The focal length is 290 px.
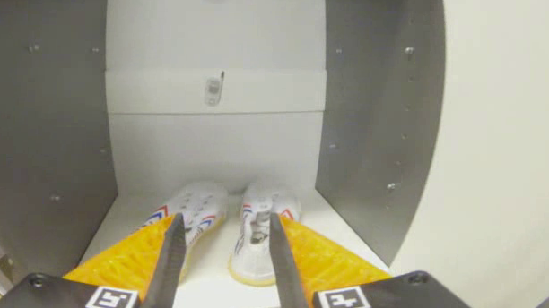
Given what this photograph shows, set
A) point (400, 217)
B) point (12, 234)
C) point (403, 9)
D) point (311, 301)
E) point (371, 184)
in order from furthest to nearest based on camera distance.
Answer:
1. point (371, 184)
2. point (400, 217)
3. point (403, 9)
4. point (12, 234)
5. point (311, 301)

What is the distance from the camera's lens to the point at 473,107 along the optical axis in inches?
6.92

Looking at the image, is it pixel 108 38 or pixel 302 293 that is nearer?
pixel 302 293

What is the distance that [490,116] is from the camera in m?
0.161

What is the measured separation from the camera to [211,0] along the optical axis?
363 millimetres

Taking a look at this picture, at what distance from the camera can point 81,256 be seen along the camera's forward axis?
0.898 ft

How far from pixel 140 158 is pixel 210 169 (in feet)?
0.363

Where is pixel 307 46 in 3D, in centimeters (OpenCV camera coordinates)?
(5.4, -18.7, 42.0)

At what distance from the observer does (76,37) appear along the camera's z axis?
9.88 inches

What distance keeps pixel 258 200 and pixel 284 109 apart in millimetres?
161

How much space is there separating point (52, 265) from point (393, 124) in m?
0.378

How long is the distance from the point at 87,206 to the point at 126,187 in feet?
0.406

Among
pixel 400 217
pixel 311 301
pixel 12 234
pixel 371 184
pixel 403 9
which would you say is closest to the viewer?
pixel 311 301

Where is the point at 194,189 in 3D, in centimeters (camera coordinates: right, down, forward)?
(-11.2, 6.1, 40.8)

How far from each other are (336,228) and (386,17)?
30.0 centimetres

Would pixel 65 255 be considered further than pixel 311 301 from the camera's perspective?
Yes

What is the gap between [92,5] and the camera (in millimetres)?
275

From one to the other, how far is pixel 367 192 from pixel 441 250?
0.146 meters

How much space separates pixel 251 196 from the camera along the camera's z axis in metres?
0.409

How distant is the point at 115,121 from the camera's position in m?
0.388

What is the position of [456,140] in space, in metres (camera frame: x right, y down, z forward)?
(0.140, -0.005, 0.195)

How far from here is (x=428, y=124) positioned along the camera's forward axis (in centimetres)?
22.7

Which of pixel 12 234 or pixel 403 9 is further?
pixel 403 9
